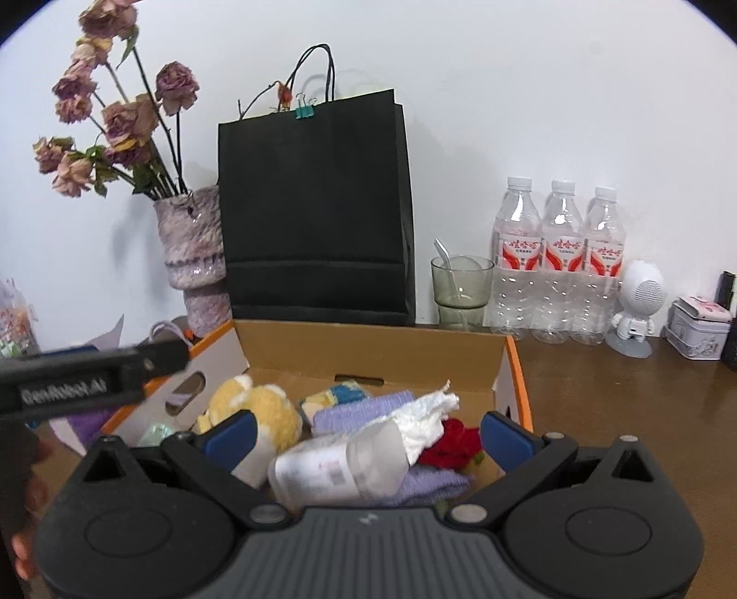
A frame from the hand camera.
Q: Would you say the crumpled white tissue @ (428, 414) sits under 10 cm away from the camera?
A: no
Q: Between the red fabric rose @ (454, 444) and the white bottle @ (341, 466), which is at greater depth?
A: the red fabric rose
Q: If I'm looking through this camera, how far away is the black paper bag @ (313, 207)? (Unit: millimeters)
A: 394 mm
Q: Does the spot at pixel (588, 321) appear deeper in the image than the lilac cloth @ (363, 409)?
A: yes
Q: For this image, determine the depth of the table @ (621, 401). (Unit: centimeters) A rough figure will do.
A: 32 cm
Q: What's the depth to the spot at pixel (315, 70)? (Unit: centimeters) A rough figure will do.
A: 40 cm
